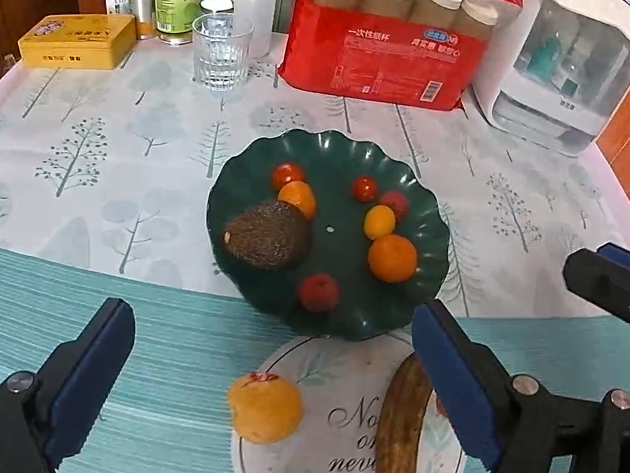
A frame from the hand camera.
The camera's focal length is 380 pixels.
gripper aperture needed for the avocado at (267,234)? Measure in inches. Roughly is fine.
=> 3 inches
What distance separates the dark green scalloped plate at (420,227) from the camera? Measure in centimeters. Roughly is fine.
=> 38 centimeters
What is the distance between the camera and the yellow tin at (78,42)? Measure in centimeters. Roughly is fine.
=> 48 centimeters
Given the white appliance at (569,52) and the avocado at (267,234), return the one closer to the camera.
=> the avocado
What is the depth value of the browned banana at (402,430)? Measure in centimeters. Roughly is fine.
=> 23 centimeters
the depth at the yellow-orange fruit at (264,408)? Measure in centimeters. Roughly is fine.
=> 23 centimeters
